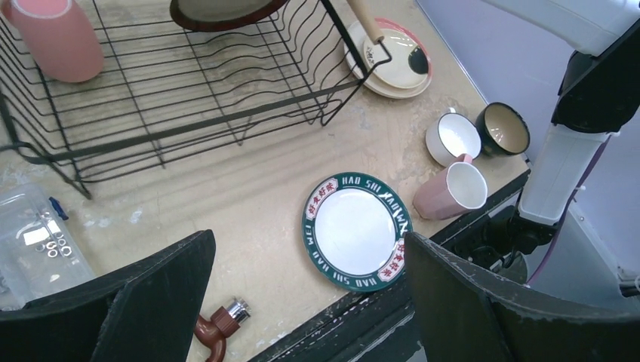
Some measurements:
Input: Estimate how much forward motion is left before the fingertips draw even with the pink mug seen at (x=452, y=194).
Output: about 9.7 inches
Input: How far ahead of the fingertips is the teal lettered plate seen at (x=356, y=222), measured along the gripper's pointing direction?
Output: about 9.5 inches
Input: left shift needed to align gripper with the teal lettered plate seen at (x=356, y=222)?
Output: nope
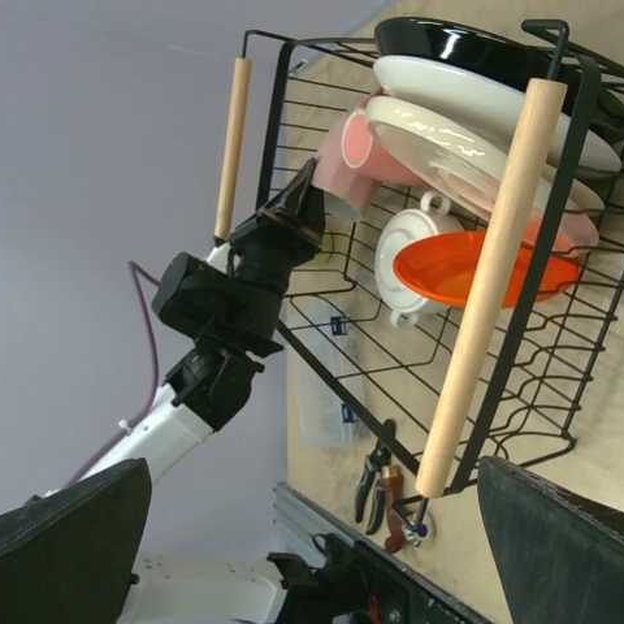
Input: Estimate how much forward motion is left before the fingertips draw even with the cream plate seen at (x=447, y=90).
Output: about 10.8 inches
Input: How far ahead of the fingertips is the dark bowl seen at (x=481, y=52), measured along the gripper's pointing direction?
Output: about 10.7 inches
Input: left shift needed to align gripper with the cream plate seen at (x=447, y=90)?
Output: nope
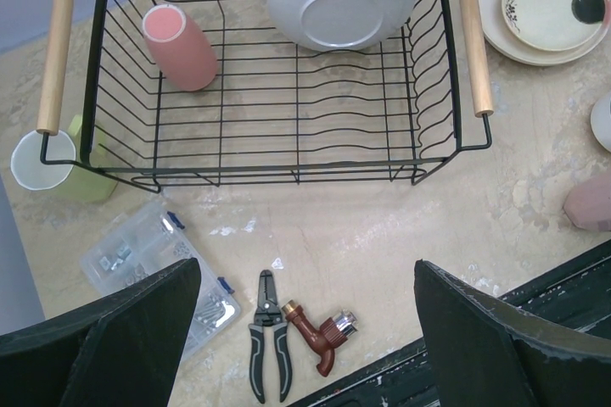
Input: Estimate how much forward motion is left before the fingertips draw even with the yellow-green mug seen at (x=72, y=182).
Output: about 9.8 inches
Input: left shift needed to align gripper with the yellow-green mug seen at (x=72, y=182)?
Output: yep
